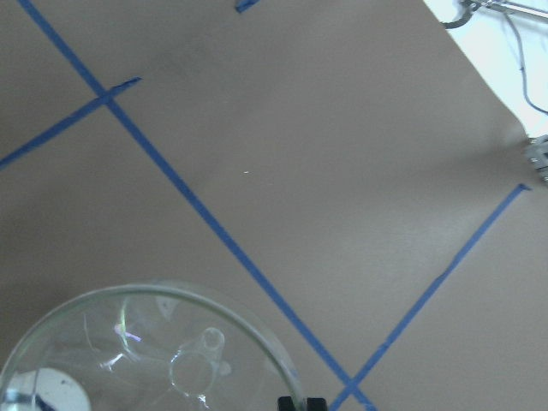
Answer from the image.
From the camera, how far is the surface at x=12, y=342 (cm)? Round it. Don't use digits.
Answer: Thirty-four centimetres.
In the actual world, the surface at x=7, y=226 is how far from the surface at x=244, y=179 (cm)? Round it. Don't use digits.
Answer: Twenty-two centimetres.
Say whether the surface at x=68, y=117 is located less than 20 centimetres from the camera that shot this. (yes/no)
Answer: No.
